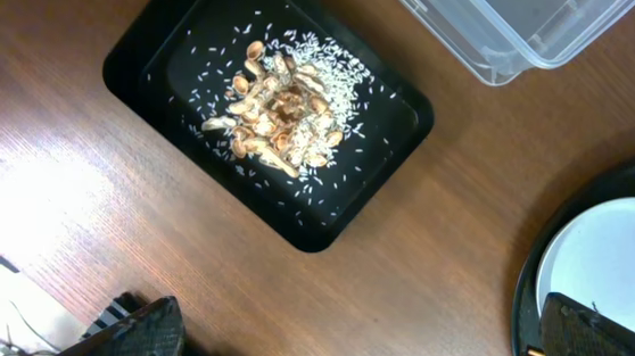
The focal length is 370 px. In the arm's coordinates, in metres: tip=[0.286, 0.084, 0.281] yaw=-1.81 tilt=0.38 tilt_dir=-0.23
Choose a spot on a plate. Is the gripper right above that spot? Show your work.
Plate: at (631, 262)
Where the gripper would land: (365, 197)
Gap right in the picture ~ 0.281 m
Gap up in the picture ~ -0.065 m
Picture right, in the arm's axes = (cos(yaw), sin(yaw)) = (cos(-1.81), sin(-1.81)) = (-0.237, -0.972)
Picture up, in the arm's axes = (-sin(yaw), cos(yaw)) = (0.972, -0.237)
Move = gap right * picture right + gap up * picture up = 0.281 * (-0.237, -0.972) + (-0.065) * (0.972, -0.237) = (-0.130, -0.258) m
Goal = tip + move = (0.286, 0.084) + (-0.130, -0.258) = (0.156, -0.174) m
Length of the move = sqrt((-0.130)**2 + (-0.258)**2) = 0.289 m
Lined up (within 0.02 m)? 0.289 >= 0.02, so no
